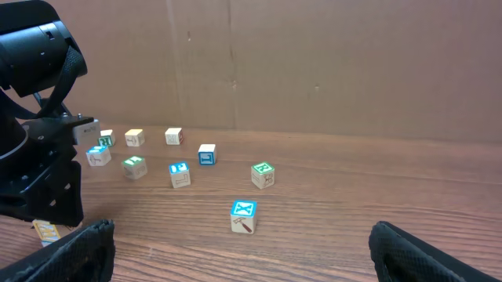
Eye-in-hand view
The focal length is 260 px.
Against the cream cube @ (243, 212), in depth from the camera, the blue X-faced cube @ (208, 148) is farther.
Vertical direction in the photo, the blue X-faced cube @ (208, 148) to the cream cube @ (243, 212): down.
